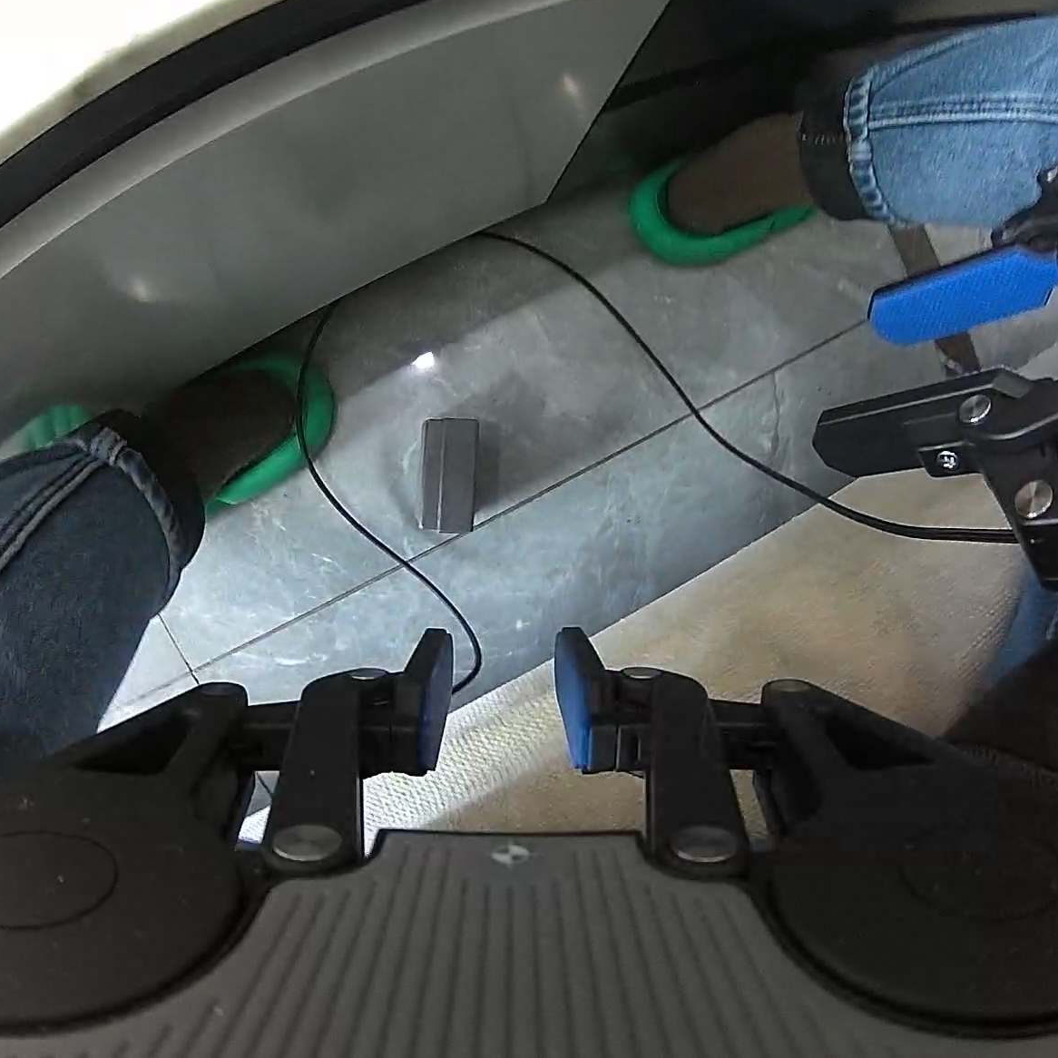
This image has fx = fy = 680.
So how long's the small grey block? About 3.4 inches.
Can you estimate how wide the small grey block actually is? About 1.6 inches.
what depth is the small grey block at About 19.3 inches.
